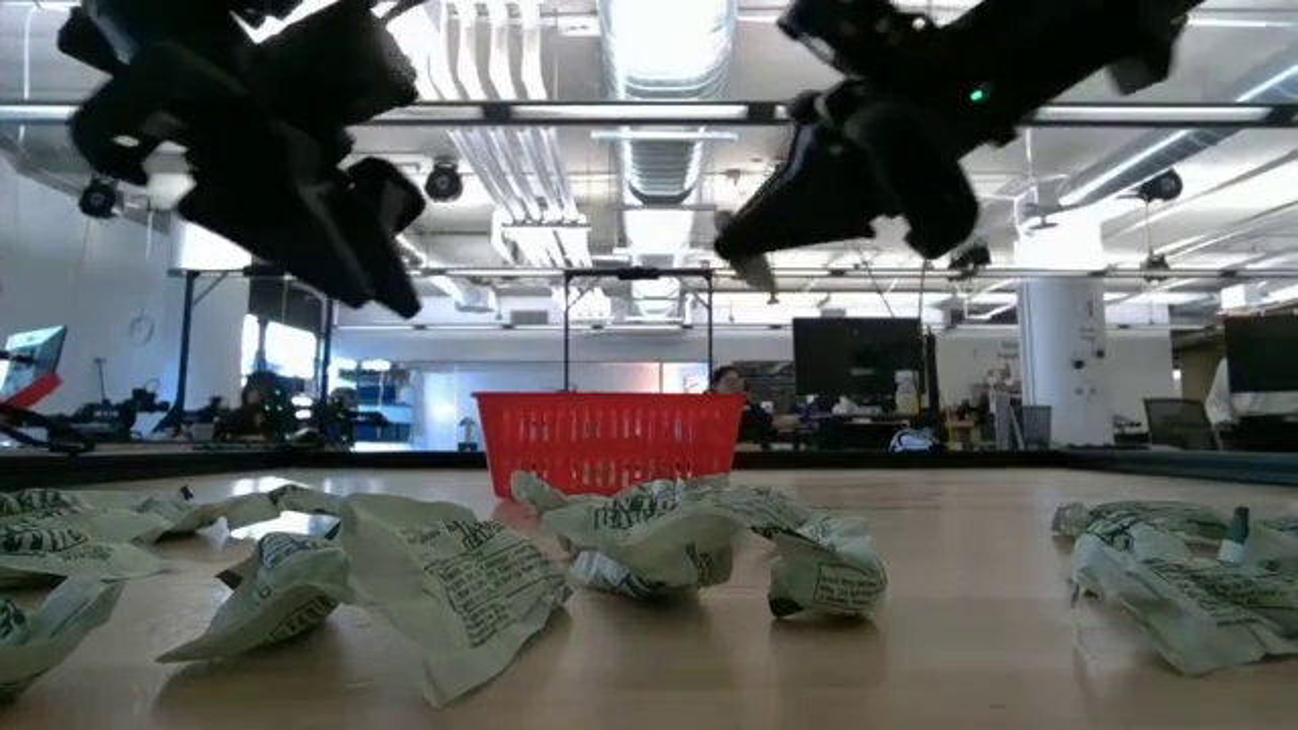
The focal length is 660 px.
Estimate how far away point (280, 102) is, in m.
0.302
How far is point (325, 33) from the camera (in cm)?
30.2
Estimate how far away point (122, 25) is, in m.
0.311
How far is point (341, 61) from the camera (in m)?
0.300
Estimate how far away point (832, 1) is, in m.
0.274
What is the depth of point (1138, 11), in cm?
28.0
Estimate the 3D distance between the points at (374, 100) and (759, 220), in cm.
20.5
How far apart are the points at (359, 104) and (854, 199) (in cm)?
25.0
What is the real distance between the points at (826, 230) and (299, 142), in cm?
24.4
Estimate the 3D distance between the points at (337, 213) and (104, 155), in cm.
11.5
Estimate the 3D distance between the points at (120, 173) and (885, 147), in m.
0.287
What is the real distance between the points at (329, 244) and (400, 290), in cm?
5.3
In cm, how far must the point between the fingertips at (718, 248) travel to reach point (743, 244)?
1.5
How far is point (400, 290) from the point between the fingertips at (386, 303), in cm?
2.3
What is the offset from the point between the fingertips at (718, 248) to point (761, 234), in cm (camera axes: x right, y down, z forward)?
2.0, -0.4, -1.6
